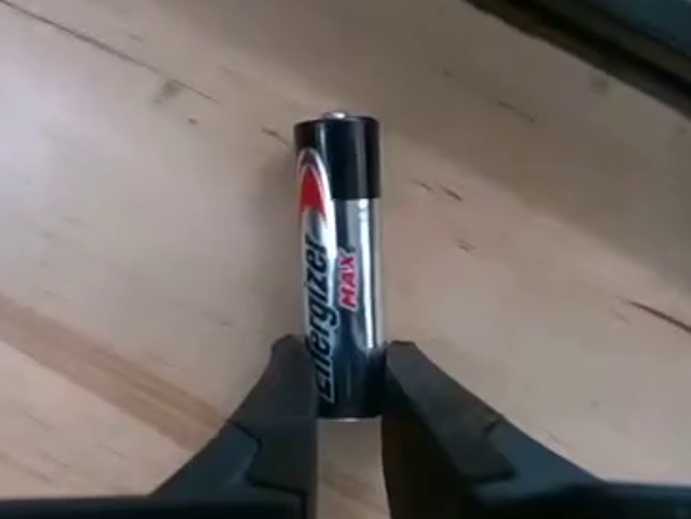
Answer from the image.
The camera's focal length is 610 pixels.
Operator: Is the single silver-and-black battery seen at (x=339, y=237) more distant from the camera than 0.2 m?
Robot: Nope.
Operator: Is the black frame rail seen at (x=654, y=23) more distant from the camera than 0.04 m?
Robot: Yep.
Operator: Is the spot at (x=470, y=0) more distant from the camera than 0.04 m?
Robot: Yep.
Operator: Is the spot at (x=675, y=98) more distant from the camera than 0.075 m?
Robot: Yep.
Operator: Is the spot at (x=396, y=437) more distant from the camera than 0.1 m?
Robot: Nope.
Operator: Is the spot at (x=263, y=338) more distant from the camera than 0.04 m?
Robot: Yep.
